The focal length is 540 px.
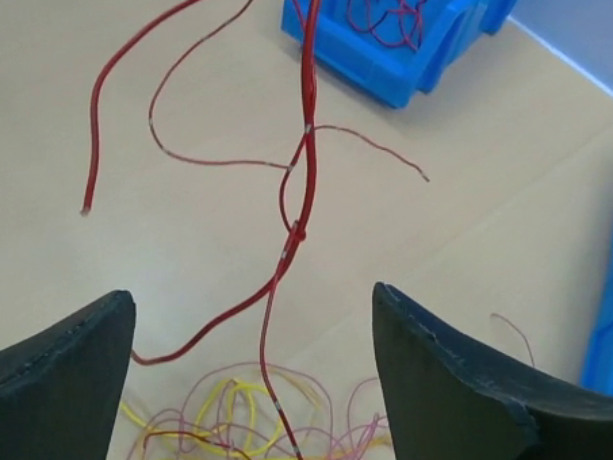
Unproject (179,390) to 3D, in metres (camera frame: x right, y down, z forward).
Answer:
(-0.087, 0.109, 0.360)

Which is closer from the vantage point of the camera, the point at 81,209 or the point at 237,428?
the point at 237,428

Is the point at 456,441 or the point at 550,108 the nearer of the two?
the point at 456,441

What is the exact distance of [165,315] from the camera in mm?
387

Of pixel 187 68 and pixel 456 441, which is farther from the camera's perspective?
pixel 187 68

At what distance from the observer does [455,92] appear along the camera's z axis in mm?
552

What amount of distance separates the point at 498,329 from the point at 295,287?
0.158m

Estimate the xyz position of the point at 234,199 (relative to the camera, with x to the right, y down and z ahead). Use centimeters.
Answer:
(-6.1, -2.6, 44.9)

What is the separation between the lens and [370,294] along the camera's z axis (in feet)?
1.374

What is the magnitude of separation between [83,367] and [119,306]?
2.7 cm

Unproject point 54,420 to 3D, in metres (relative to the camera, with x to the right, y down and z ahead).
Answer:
(-0.045, 0.034, 0.092)

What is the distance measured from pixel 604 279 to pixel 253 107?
1.110 feet

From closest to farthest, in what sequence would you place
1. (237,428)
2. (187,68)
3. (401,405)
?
(401,405)
(237,428)
(187,68)

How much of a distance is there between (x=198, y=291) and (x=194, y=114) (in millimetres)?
181

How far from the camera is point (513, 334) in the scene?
1.366ft

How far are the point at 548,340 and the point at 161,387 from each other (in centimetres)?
29.0

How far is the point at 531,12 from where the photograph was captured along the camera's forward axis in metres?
0.617

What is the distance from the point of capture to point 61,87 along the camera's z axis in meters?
0.490

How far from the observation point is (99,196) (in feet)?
1.419

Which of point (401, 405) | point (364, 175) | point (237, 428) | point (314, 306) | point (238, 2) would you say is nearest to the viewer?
point (401, 405)

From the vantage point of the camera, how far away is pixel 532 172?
507 millimetres

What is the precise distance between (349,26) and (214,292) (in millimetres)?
343

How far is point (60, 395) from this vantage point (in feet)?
0.308
